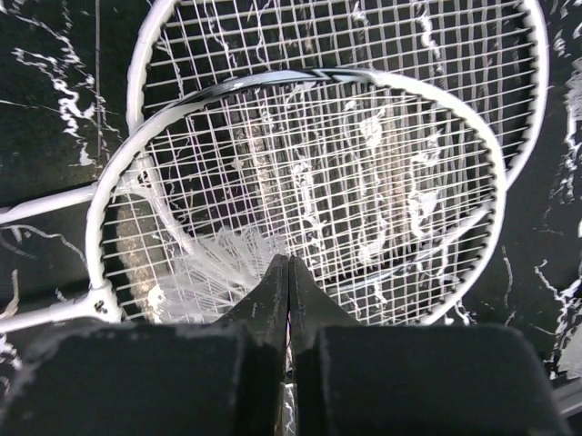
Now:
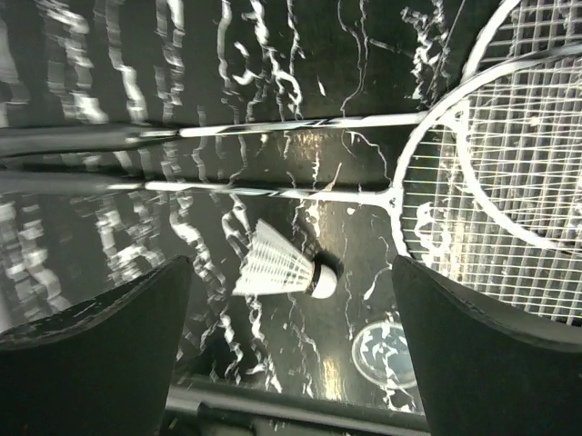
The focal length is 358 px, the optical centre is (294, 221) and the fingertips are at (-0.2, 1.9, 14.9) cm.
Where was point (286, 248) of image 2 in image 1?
out of view
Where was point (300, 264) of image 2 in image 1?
out of view
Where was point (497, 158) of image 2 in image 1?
[208, 218]
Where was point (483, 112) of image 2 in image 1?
[168, 169]
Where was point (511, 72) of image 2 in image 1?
[181, 117]
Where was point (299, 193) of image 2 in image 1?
out of view
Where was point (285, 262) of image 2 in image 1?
out of view
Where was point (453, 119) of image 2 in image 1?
[137, 185]
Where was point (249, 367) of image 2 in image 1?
out of view
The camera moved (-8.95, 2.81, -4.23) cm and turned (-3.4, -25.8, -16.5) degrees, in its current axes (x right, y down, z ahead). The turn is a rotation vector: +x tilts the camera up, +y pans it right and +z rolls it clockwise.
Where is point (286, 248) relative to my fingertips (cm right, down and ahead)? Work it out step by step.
Match in image 1: out of view, so can't triangulate
Estimated depth ≈ 28.6 cm
Right of the camera = (x - centre x) × depth / focal length = (286 - 294) × 28.6 / 358 = -0.6 cm
Down from the camera = (y - centre y) × depth / focal length = (248 - 221) × 28.6 / 358 = 2.2 cm
From the fingertips = (right, down, depth) - fingertips = (-0.6, 2.2, 28.6) - (-0.2, 1.9, 14.9) = (-0.4, 0.3, 13.7) cm
Would the fingertips close on that exact spot? no
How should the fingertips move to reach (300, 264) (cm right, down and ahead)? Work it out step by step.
Match in image 1: out of view, so can't triangulate
Estimated depth ≈ 28.9 cm
Right of the camera = (x - centre x) × depth / focal length = (300 - 294) × 28.9 / 358 = 0.5 cm
Down from the camera = (y - centre y) × depth / focal length = (264 - 221) × 28.9 / 358 = 3.5 cm
From the fingertips = (right, down, depth) - fingertips = (0.5, 3.5, 28.9) - (-0.2, 1.9, 14.9) = (0.7, 1.6, 14.0) cm
Would the fingertips close on that exact spot? no
